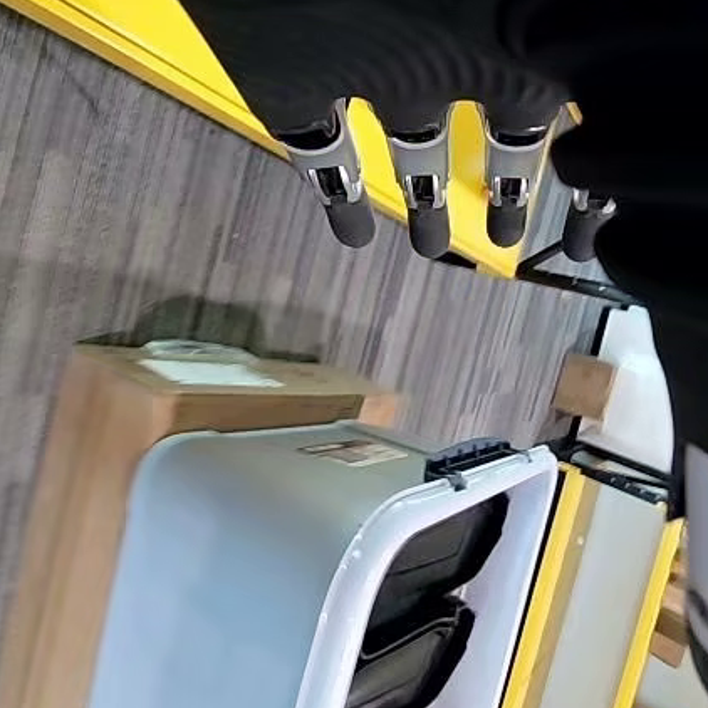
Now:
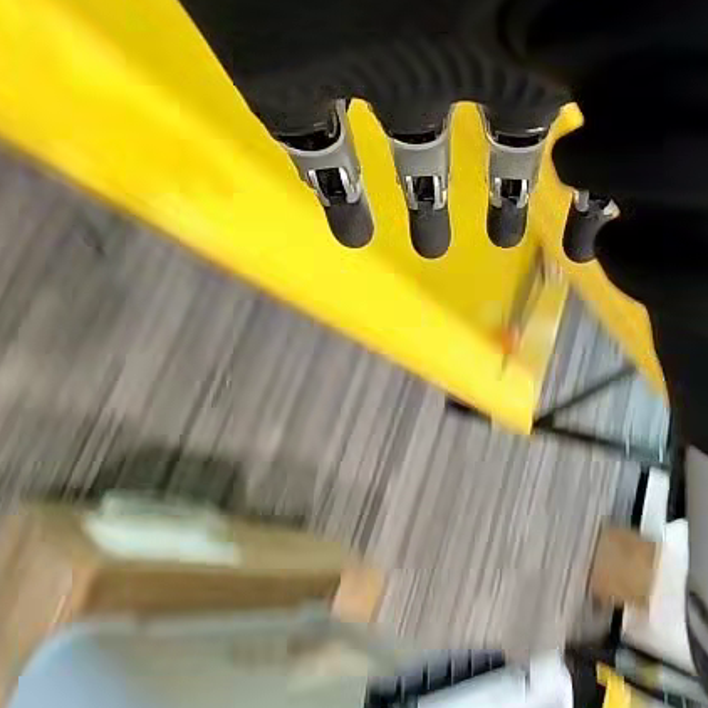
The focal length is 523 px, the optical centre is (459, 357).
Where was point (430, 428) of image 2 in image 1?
[419, 275]
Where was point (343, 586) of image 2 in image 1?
[364, 407]
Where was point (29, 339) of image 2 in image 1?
[50, 200]
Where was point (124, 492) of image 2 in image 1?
[163, 337]
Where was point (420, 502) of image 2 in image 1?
[411, 339]
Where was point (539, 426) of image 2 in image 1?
[519, 275]
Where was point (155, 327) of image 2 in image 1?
[160, 183]
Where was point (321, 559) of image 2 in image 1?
[345, 387]
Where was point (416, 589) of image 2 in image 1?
[412, 411]
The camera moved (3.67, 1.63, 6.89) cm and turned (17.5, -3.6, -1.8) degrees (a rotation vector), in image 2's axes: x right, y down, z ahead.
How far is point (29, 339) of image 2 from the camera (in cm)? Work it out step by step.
In image 1: (50, 200)
Lens distortion: small
With the camera's turn undone = (50, 200) rotated by (-17.5, 3.6, 1.8) degrees = (119, 356)
Parallax in x = 119 − 29 = 90 px
Pixels from centre = 119 − 459 = -340 px
Depth = (focal length × move right − pixels from centre × move ahead) ÷ parallax = (523 × 3.67 − (-340) × 6.89) ÷ 90 = (1919.41 − (-2342.6)) ÷ 90 = 4262.01 ÷ 90 = 47.4 cm
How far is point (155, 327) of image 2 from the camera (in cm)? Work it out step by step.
In image 1: (160, 183)
Lens distortion: small
With the camera's turn undone = (160, 183) rotated by (-17.5, 3.6, 1.8) degrees = (219, 344)
Parallax in x = 219 − 155 = 64 px
Pixels from centre = 219 − 459 = -240 px
Depth = (focal length × move right − pixels from centre × move ahead) ÷ parallax = (523 × 3.67 − (-240) × 6.89) ÷ 64 = (1919.41 − (-1653.6)) ÷ 64 = 3573.01 ÷ 64 = 55.8 cm
